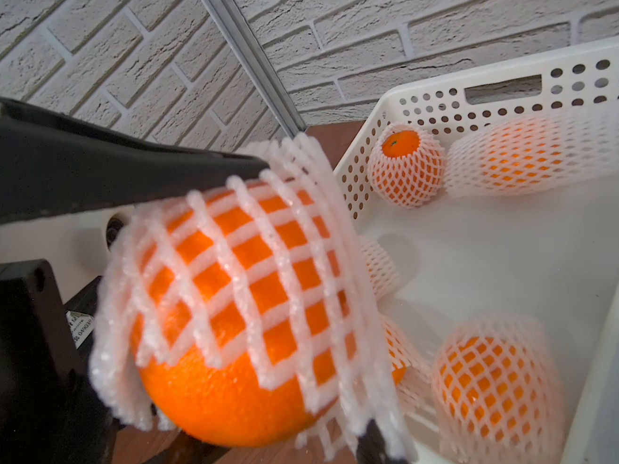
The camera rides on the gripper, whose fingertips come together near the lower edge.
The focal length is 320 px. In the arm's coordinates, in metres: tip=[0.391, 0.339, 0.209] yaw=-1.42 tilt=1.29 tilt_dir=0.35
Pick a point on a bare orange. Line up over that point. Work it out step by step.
Bare orange: pixel (222, 407)
Going straight down, the gripper lands at: (284, 440)
Gap right in the picture ≈ 0.007 m (measured parallel to the ground, though from here the point appears left of the landing spot)
Gap up in the picture ≈ -0.004 m
Picture right, in the arm's axes = (cos(yaw), sin(yaw)) = (cos(-1.42), sin(-1.42)) = (0.150, -0.989)
Picture up, in the arm's axes = (-sin(yaw), cos(yaw)) = (0.989, 0.150)
Move = gap right × picture right + gap up × picture up = 0.007 × (0.150, -0.989) + (-0.004) × (0.989, 0.150) = (-0.003, -0.008) m
New position = tip + move = (0.391, 0.339) + (-0.003, -0.008) = (0.388, 0.331) m
Distance to move = √((-0.003)² + (-0.008)²) = 0.009 m
Already lined up (within 0.02 m)? 0.009 < 0.02, so yes
